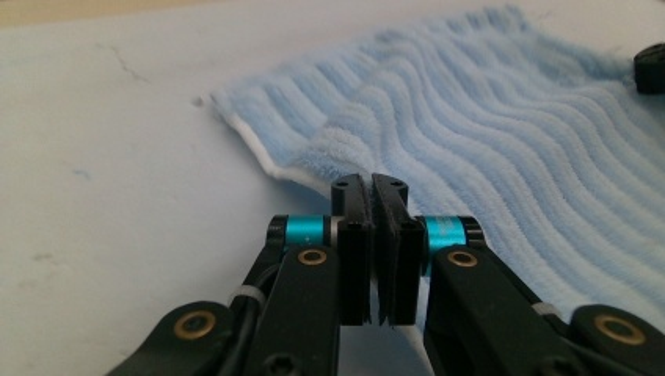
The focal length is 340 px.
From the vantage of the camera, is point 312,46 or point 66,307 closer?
point 66,307

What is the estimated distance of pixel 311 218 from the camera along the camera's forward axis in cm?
8.5

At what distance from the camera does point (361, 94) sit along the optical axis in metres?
0.183

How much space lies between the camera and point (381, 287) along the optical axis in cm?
8.4

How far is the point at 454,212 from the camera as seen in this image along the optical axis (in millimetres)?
141

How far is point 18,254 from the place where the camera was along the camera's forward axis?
0.110 m

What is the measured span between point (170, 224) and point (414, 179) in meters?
0.103

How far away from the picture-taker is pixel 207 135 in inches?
6.07

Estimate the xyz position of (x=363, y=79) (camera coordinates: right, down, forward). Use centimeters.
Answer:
(1.7, -6.3, 19.6)

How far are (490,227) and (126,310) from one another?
0.134 metres

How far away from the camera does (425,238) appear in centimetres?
7.9

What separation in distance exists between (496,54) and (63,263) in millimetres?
270

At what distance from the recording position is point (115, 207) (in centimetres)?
12.5

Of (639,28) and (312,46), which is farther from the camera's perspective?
(639,28)

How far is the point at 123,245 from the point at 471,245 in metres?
0.112

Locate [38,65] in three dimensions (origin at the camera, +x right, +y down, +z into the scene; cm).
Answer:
(-14.3, -6.0, 16.4)

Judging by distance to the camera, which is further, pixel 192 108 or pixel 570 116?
pixel 570 116
